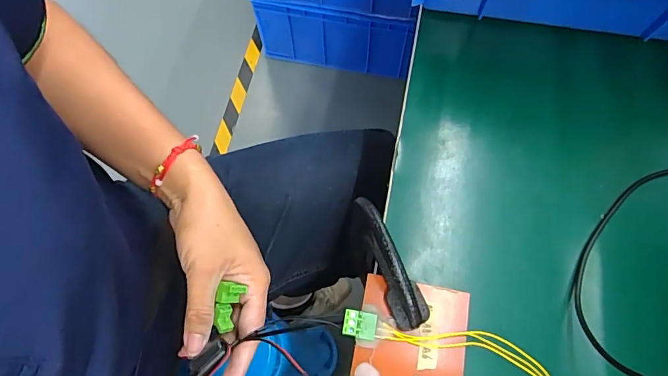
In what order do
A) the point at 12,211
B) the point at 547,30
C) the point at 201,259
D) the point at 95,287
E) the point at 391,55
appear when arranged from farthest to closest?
the point at 391,55 → the point at 547,30 → the point at 201,259 → the point at 95,287 → the point at 12,211

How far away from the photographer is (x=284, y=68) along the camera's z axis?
130.8 centimetres

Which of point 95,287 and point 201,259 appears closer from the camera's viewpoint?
point 95,287

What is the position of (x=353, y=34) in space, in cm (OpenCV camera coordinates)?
(5.2, -40.9, 113.5)

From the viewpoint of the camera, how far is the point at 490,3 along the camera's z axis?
0.376m

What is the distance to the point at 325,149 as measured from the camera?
0.525 metres

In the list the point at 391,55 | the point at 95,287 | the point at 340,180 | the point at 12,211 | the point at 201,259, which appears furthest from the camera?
the point at 391,55

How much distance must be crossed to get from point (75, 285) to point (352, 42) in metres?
1.071

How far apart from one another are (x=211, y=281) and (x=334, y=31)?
96.3 centimetres

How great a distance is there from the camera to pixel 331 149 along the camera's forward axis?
524mm

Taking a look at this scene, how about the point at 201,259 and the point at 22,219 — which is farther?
the point at 201,259

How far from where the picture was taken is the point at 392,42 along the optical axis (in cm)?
113.1

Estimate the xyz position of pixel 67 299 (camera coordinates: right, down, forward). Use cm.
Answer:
(-12.7, 5.3, 20.3)

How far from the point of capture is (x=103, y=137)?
341mm

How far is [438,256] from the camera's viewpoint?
32.0 centimetres

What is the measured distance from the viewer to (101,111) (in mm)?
333

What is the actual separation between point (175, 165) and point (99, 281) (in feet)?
0.406

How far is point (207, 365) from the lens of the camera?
30.4 centimetres

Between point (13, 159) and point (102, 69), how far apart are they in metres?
0.184

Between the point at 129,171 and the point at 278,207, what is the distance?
0.172 m

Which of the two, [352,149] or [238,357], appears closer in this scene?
[238,357]

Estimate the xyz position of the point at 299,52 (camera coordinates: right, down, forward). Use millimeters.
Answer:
(-102, -397, 1248)
